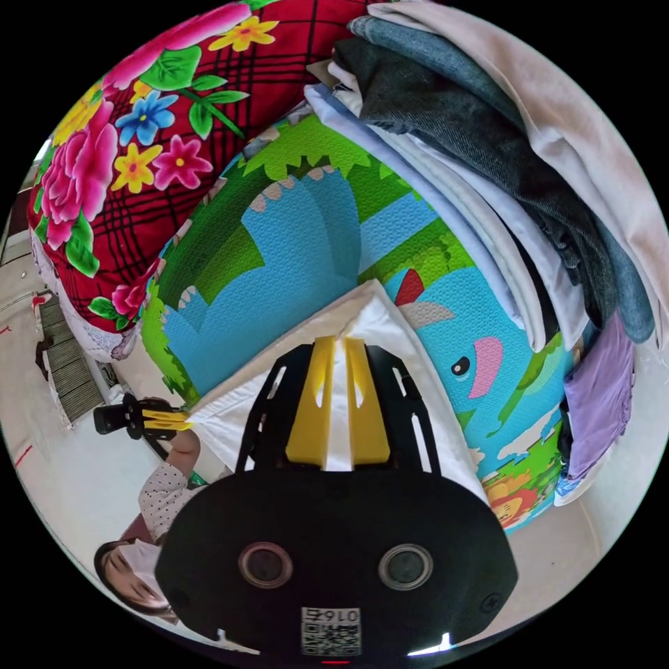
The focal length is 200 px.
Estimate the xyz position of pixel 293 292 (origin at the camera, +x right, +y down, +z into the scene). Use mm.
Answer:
(-62, -68, 274)

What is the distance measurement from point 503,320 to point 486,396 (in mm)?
136

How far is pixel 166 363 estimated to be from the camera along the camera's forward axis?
364mm

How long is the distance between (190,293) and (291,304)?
199 mm

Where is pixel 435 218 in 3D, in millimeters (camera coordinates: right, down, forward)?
(134, -164, 218)

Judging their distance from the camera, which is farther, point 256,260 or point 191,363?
point 191,363

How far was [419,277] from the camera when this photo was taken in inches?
9.68

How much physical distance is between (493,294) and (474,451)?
0.323 meters

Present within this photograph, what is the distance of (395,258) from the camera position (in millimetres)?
244

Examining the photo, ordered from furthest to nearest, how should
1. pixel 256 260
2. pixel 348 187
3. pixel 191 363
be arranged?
1. pixel 191 363
2. pixel 256 260
3. pixel 348 187

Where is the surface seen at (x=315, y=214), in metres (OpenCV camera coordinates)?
(-0.029, -0.171, 0.236)

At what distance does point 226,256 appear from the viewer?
0.264 m

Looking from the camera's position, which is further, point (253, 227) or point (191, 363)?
point (191, 363)

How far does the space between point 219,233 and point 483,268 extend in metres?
0.396

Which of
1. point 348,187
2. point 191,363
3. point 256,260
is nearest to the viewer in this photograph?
point 348,187

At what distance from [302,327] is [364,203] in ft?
0.633

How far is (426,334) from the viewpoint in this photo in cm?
26.8

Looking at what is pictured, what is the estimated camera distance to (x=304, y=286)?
10.61 inches

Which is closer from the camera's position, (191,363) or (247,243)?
(247,243)

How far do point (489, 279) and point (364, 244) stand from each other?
0.186 meters

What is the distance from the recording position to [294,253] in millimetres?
256

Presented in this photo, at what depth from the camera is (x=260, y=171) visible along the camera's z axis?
217mm

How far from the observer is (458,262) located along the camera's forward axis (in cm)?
23.0
